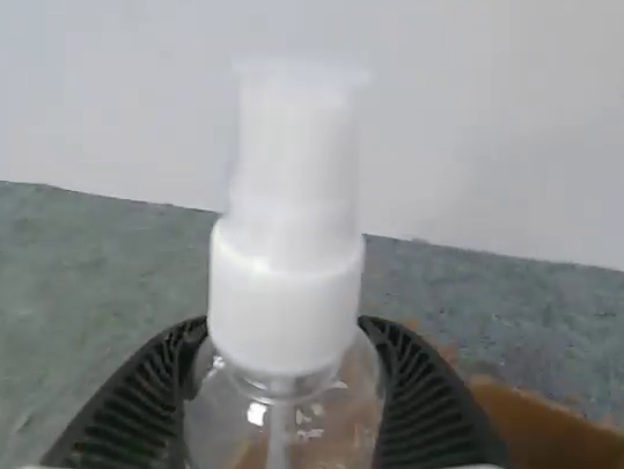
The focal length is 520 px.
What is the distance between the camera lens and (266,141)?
95 millimetres

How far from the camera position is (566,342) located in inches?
15.29

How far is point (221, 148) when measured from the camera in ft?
1.511

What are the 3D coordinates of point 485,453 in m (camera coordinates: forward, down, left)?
(0.085, 0.035, -0.028)

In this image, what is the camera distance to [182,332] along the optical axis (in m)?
0.112

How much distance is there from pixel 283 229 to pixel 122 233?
0.403 meters

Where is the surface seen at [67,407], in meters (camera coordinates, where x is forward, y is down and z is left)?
(0.345, 0.112, 0.159)

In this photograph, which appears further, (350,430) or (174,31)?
(174,31)

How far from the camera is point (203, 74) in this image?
41.3cm

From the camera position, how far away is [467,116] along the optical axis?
395 millimetres

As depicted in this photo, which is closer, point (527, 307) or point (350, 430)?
point (350, 430)

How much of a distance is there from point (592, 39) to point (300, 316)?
0.337m

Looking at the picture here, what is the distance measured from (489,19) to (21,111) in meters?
0.402

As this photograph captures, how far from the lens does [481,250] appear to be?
47.3cm

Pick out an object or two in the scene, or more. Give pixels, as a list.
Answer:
- clear bottle [283,425]

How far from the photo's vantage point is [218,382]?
104mm

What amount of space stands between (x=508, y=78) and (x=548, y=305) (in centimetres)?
18.1
